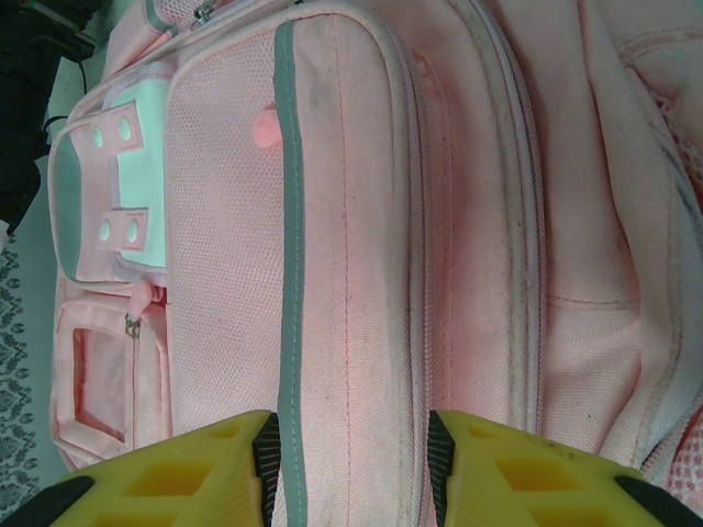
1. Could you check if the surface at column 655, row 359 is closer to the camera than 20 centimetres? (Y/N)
Y.
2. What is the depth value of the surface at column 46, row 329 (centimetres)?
58.1 centimetres.
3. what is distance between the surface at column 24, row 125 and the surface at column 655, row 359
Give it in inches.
18.1 inches.
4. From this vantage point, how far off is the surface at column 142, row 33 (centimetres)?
29.8 centimetres.
